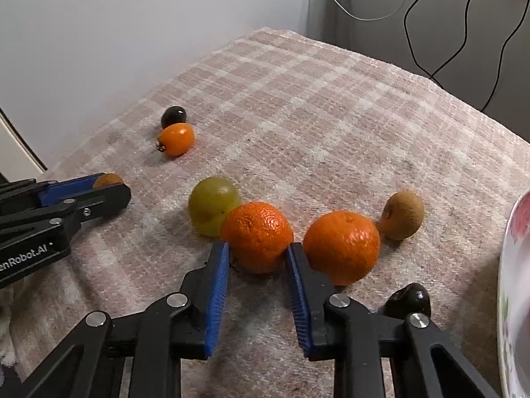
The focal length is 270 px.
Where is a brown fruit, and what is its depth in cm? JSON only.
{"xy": [403, 212], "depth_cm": 13.0}
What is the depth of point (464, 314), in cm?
10.4
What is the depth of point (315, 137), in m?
0.20
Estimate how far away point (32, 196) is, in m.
0.14
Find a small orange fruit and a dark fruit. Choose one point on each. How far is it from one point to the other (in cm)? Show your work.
Small orange fruit: at (258, 233), depth ≈ 12.2 cm
Dark fruit: at (408, 301), depth ≈ 10.2 cm
Gap in the image plane ≈ 7.8 cm
Depth gap = 12.2 − 10.2 = 2.0 cm
Total distance = √(gap in the image plane² + depth gap²) = √(7.8² + 2.0²) = 8.1 cm
